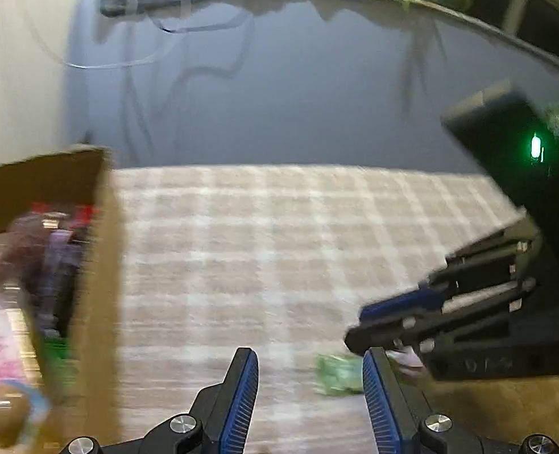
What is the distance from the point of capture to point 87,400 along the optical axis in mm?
110

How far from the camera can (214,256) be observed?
24.6cm

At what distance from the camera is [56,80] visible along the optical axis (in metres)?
0.484

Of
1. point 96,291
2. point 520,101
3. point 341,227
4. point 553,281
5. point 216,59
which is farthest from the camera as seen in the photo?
point 216,59

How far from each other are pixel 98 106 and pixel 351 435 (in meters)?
0.755

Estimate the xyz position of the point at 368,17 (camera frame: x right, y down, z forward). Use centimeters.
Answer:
(16.7, -43.2, 60.3)

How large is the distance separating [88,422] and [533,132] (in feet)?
0.601

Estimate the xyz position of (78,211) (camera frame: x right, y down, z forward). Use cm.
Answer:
(-15.8, -1.6, 24.3)

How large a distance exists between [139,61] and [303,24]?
330mm

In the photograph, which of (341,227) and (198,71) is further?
(198,71)

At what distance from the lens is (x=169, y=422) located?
0.244 ft

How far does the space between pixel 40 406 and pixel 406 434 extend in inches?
5.54

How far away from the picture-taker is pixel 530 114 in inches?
3.21

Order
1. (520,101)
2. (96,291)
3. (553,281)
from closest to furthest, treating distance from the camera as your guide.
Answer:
(520,101) < (553,281) < (96,291)

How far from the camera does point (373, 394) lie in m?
0.096

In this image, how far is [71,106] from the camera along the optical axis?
0.563m

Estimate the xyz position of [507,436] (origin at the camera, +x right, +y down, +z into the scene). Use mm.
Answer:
(136, 123, 149)

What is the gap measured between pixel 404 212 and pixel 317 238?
96mm

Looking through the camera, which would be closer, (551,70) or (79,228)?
(79,228)

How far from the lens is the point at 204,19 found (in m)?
0.577

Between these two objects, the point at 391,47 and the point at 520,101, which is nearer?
the point at 520,101

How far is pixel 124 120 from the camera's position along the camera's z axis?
686 mm

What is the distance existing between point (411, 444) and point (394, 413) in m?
0.012
